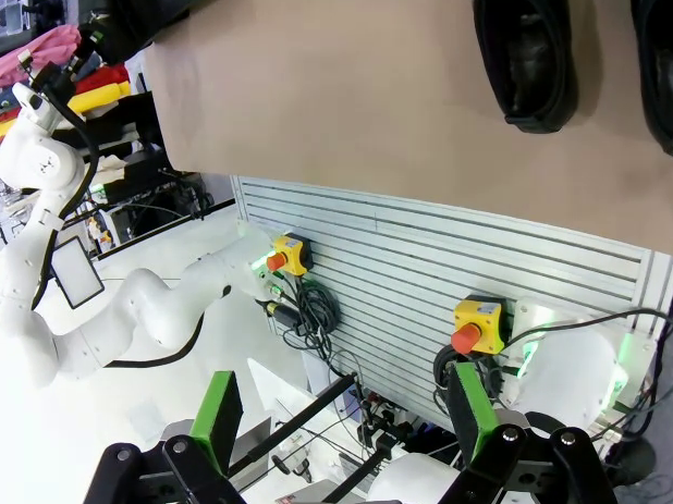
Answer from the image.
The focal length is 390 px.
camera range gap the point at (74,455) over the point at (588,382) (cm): 104.8
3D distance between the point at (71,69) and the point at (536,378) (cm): 95.3
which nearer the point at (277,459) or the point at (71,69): point at (71,69)
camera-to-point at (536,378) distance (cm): 47.5
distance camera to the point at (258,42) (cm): 56.7
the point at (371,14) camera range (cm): 41.2
